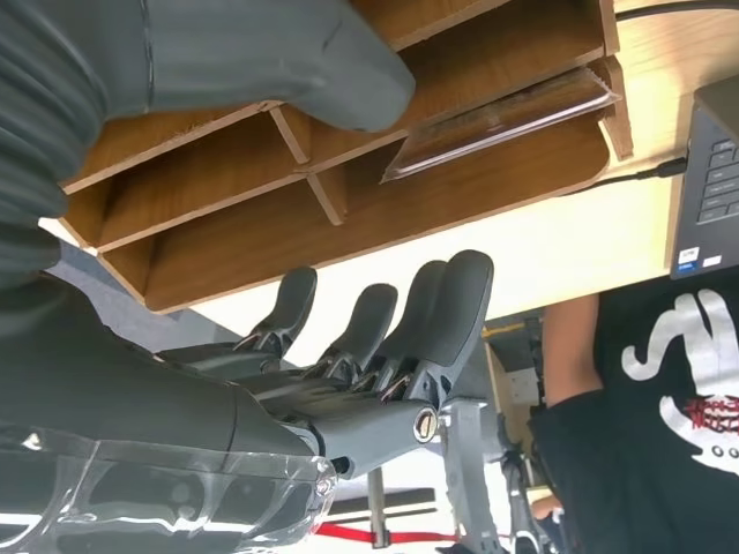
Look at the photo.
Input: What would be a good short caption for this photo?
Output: Robotic hand beside a wooden shelf unit
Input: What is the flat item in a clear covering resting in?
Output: A compartment of the wooden unit
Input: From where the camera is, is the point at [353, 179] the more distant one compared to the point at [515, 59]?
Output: yes
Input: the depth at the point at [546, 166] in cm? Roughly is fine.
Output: 18
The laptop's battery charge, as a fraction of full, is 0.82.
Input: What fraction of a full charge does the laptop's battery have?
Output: 0.82
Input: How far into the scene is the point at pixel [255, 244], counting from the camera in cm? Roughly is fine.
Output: 22
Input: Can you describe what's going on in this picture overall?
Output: A dark grey robotic hand with jointed fingers fills the left side of the view, in front of a light wooden table. A wooden unit with open compartments sits on the table, with part of a laptop at the right edge. A person in a black T-shirt with a white and red print is at the lower right.
